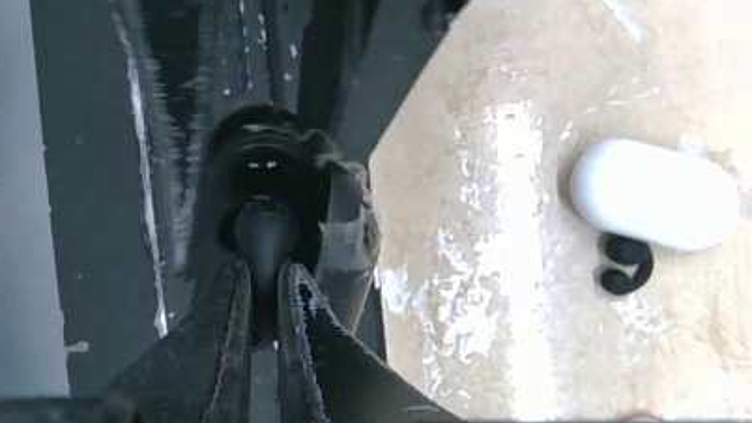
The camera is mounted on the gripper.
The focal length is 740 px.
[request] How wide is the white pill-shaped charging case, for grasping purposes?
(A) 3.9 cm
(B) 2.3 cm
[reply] A
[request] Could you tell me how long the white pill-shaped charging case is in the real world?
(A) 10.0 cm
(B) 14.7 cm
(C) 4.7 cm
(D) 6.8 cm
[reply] D
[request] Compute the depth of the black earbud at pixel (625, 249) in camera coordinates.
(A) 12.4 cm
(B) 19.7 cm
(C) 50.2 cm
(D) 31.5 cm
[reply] D
